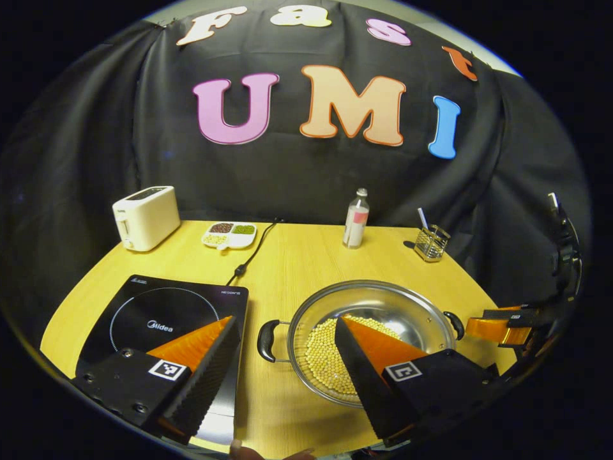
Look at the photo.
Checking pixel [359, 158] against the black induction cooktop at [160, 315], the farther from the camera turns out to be pixel [359, 158].
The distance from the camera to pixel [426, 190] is 67 centimeters.
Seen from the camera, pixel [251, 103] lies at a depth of 51 centimeters.
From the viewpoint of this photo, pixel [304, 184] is 66 centimeters away.
